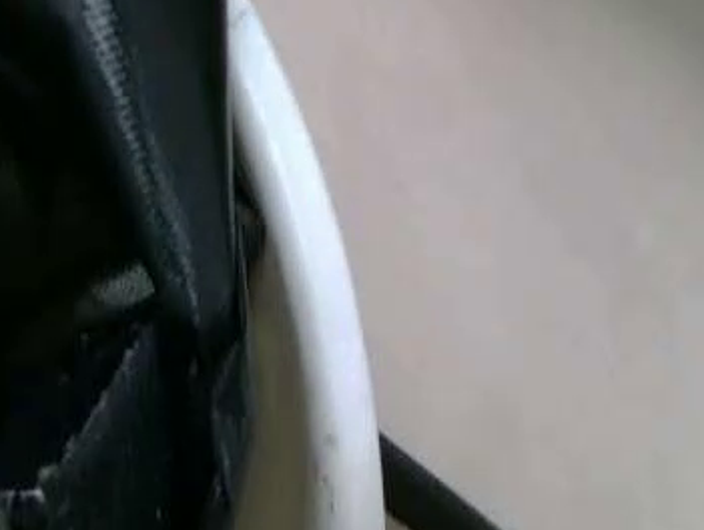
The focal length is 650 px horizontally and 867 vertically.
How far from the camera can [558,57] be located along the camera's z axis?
301 millimetres

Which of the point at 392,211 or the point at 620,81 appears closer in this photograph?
the point at 620,81

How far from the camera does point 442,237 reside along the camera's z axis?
0.379 metres

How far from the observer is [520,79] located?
314 mm

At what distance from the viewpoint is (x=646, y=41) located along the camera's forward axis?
11.00 inches

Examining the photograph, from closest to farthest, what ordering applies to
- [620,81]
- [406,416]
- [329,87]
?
1. [620,81]
2. [329,87]
3. [406,416]

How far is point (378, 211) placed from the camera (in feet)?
1.285

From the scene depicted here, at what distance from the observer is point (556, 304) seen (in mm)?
362

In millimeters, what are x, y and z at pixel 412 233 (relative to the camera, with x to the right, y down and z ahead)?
(37, -14, 387)

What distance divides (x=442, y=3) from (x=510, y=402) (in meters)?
0.197

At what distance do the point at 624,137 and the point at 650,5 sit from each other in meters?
0.050

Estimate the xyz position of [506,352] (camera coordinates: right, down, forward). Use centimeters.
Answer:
(9.6, 4.0, 39.5)

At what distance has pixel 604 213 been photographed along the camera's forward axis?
324 mm

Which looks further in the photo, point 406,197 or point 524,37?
point 406,197

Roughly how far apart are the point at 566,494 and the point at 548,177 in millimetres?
184

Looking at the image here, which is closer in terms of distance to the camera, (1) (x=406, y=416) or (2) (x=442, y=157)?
(2) (x=442, y=157)

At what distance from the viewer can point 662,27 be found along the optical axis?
0.274 meters

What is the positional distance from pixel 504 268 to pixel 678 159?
10.9 centimetres

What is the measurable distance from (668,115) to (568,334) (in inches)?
4.63

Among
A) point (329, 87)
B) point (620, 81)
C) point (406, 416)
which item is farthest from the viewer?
point (406, 416)

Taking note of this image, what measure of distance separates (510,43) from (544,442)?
0.204 m

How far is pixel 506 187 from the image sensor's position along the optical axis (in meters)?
0.345

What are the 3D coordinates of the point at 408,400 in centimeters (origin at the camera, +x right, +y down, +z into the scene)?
(4.0, 7.0, 45.5)
